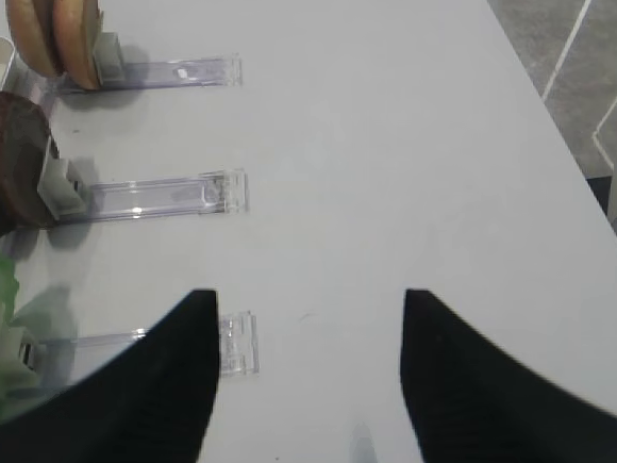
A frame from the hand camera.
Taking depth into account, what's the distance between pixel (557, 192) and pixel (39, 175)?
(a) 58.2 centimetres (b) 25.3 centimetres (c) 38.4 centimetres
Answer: (c) 38.4 centimetres
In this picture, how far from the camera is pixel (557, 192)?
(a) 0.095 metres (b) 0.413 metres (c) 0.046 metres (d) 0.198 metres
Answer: (b) 0.413 metres
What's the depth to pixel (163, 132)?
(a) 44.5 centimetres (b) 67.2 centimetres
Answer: (a) 44.5 centimetres
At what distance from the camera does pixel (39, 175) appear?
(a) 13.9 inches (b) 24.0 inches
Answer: (a) 13.9 inches
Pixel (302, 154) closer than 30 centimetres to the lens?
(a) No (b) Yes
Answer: (a) No
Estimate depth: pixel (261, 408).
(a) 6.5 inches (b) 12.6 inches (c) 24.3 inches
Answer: (b) 12.6 inches
